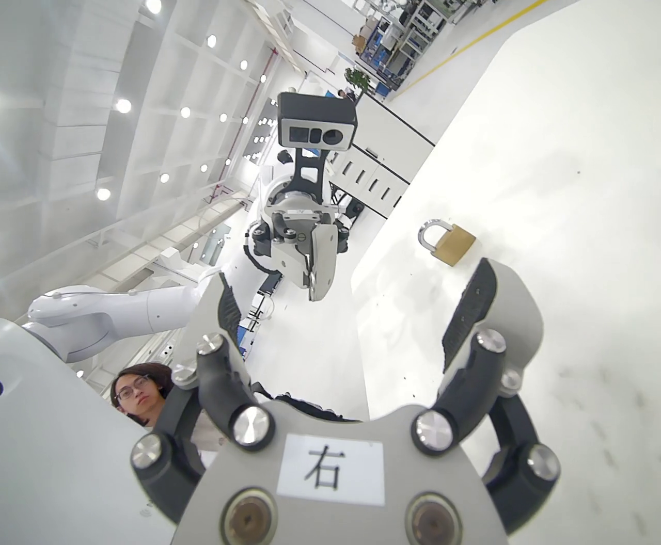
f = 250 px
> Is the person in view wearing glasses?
Yes, they are.
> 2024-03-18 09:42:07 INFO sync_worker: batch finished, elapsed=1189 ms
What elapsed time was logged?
The logged elapsed time was 1189 ms.
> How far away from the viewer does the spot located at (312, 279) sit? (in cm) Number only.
17.4
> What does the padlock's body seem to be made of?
It seems to be made of brass-coloured metal.
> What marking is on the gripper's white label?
The label has the black character 右 on it.
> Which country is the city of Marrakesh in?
Marrakesh is in Morocco.
